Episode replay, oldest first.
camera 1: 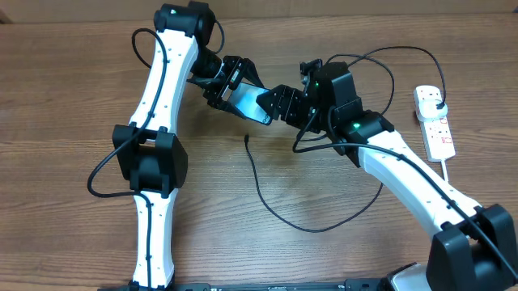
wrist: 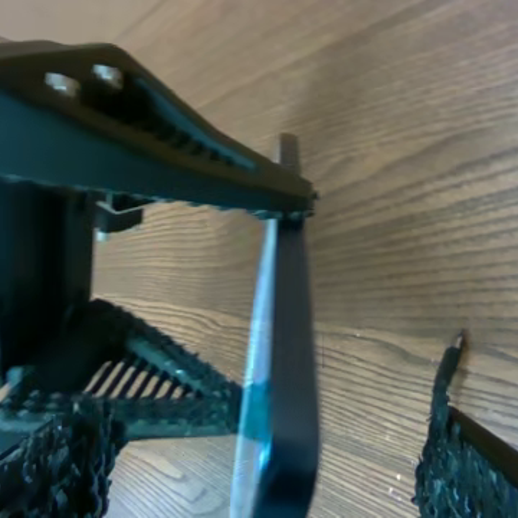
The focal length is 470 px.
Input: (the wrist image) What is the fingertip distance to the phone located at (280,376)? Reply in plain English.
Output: 2.4 centimetres, roughly.
